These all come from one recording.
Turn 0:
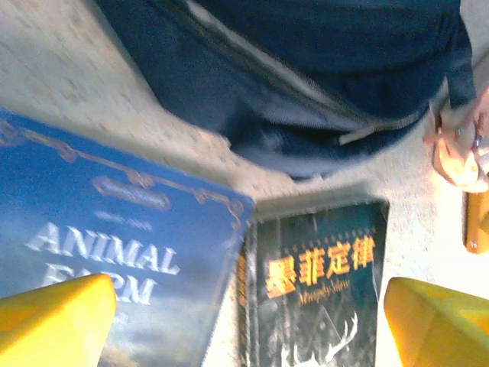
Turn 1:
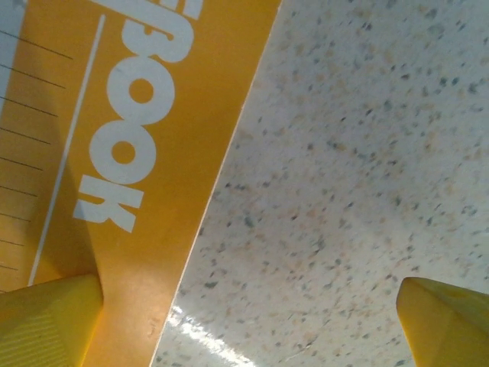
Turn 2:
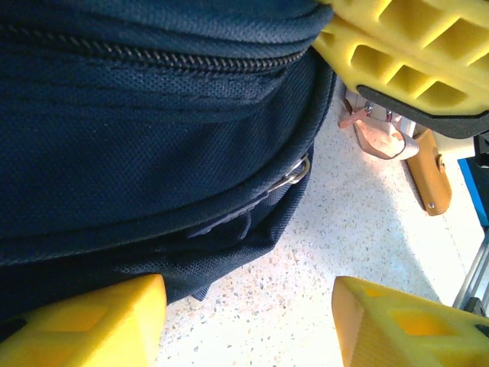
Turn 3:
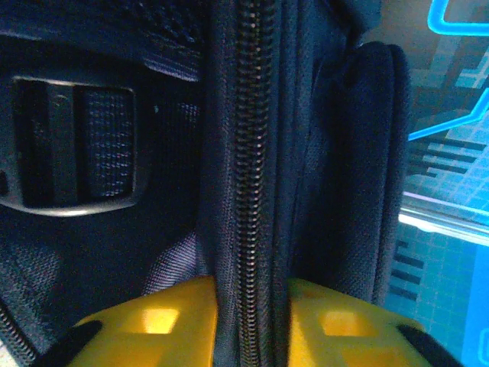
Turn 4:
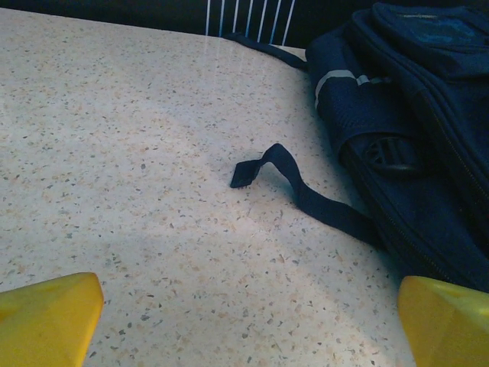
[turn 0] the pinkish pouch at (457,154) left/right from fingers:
Right: 23.1cm
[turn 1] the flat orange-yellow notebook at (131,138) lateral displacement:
Left: 3.5cm
